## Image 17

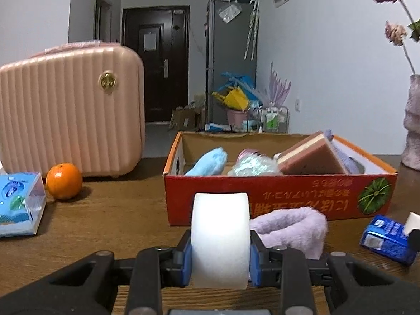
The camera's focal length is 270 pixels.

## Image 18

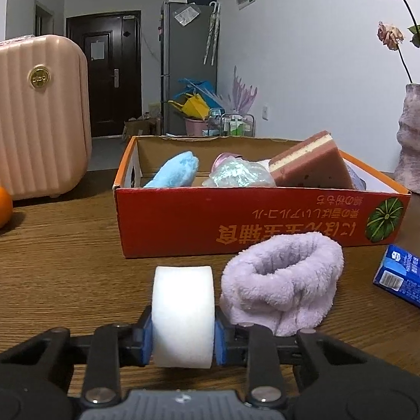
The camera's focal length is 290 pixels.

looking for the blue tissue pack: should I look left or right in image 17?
left
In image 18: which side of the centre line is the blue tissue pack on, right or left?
right
